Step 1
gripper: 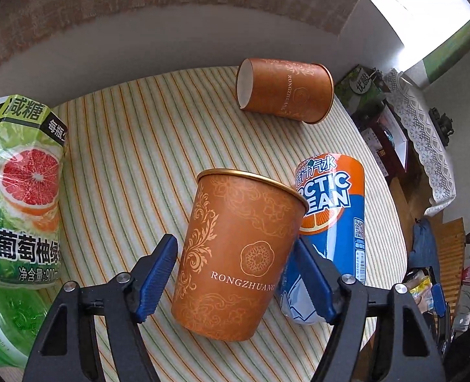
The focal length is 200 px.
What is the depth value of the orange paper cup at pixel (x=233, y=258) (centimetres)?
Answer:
8.6 cm
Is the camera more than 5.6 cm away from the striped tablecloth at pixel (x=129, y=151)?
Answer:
yep
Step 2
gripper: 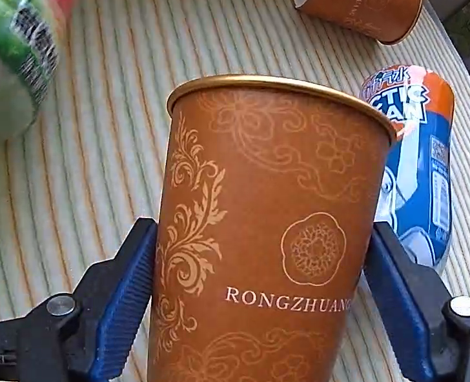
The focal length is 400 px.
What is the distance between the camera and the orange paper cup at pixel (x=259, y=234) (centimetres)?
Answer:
8.7 cm
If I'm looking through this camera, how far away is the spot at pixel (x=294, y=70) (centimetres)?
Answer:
25.0 cm
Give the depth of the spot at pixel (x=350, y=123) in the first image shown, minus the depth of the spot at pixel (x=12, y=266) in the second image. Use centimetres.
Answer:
11.4 cm
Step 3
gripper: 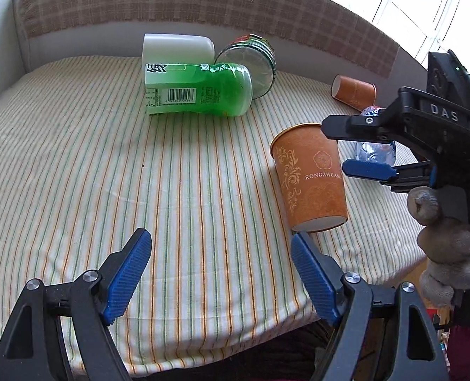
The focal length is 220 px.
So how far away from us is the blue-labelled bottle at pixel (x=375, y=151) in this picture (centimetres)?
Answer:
24.2 cm
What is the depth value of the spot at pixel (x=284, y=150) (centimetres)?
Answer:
18.7 cm
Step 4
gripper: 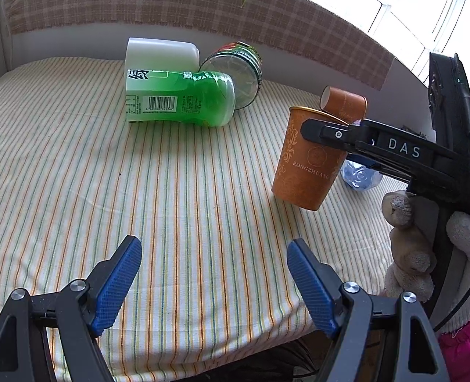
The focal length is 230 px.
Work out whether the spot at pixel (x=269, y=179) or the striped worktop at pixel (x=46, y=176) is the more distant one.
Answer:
the spot at pixel (x=269, y=179)
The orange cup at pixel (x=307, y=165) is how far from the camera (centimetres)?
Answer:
18.3 cm
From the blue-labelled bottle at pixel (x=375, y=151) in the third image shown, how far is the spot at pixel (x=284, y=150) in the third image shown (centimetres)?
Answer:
15.5 cm
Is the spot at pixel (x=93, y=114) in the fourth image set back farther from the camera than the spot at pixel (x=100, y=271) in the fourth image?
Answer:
yep
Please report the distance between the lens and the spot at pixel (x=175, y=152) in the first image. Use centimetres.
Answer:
15.3 cm
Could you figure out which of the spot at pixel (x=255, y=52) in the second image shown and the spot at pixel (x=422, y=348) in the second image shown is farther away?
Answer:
the spot at pixel (x=255, y=52) in the second image shown
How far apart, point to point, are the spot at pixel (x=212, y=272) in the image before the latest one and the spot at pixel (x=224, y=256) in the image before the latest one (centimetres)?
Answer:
1.6 cm
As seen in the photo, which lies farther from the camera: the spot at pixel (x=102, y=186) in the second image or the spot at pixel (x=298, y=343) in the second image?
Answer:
the spot at pixel (x=102, y=186) in the second image
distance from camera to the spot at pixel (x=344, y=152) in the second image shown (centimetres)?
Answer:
9.0 cm
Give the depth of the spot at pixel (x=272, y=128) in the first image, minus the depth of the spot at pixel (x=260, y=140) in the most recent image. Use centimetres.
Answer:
-8.4 cm
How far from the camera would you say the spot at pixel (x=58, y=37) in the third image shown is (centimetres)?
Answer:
23.6 cm
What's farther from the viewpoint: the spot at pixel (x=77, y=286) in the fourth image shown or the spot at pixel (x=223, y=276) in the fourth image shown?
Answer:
the spot at pixel (x=223, y=276) in the fourth image shown
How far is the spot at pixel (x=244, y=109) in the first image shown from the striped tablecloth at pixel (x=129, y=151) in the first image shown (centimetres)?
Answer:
11.1 cm
